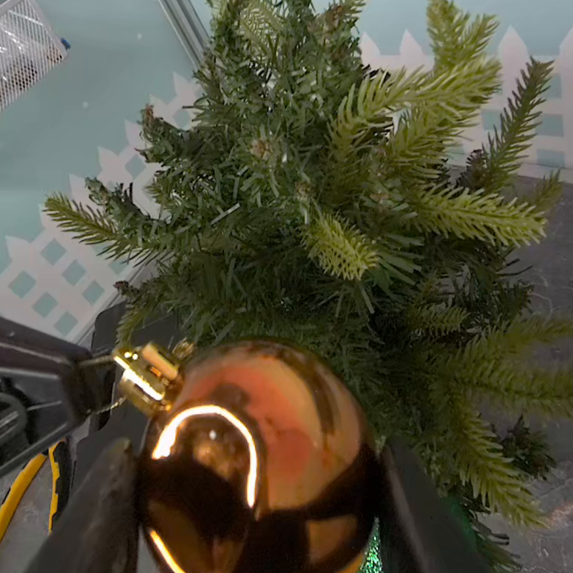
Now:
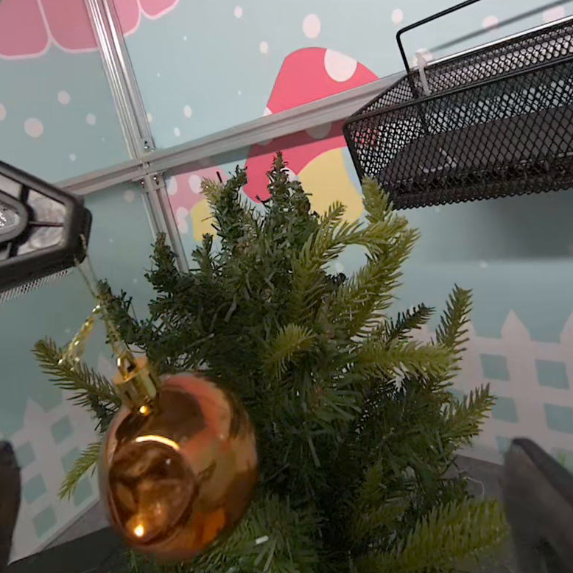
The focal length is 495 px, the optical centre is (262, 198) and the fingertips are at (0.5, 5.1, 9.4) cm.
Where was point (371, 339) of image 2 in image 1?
[431, 196]
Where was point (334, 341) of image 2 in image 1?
[387, 201]
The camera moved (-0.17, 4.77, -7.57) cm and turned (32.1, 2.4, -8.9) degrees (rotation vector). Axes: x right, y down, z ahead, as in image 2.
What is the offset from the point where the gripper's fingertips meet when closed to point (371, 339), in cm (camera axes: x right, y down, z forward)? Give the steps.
Match in image 1: (431, 196)
Lens distortion: small
With the camera's turn undone = (431, 196) rotated by (-32.1, -2.4, 8.9) degrees = (411, 535)
Disparity in y = 535 - 339 = 196 px
Pixels from centre = 535 - 198 = 337 px
Depth = (focal length * move down - pixels from centre * move ahead) / disparity = (495 * 4.77 - 337 * (-7.57)) / 196 = (2361.15 - (-2551.09)) / 196 = 4912.24 / 196 = 25.1 cm
Right of the camera ~ 5.5 cm
Down from the camera ~ 6.7 cm
Offset = (right, down, depth) - fingertips = (5.5, 6.7, 25.1) - (0.5, 5.1, 9.4) = (5.0, 1.6, 15.7) cm
Between the fingers? no
